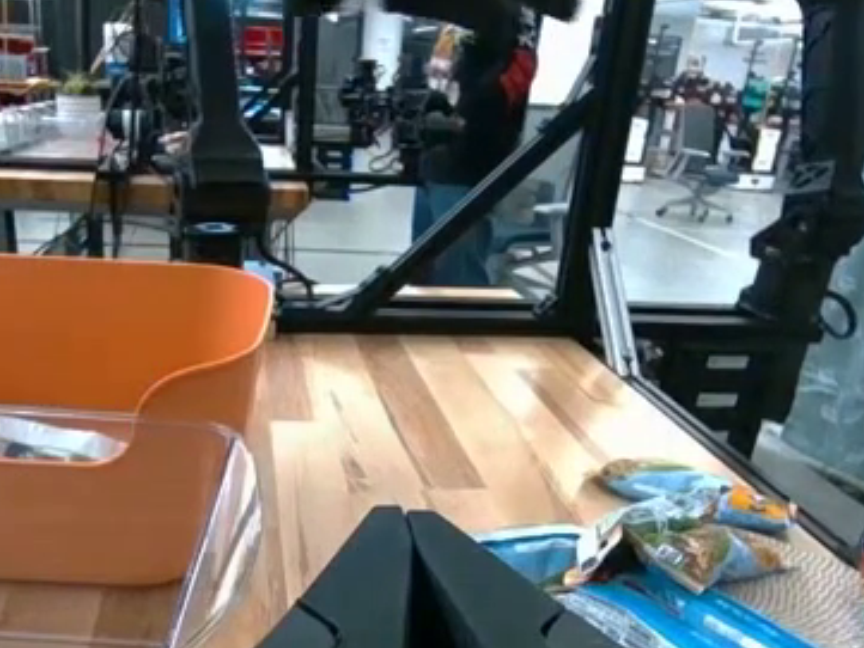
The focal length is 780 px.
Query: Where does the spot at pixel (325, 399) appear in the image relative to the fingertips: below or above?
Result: above
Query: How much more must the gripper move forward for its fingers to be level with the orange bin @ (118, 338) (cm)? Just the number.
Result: 40.0
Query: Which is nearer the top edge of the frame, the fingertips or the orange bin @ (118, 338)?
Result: the orange bin @ (118, 338)
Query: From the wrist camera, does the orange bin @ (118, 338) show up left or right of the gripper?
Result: left
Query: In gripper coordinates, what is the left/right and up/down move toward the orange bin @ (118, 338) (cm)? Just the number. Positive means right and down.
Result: [-16.2, 7.0]
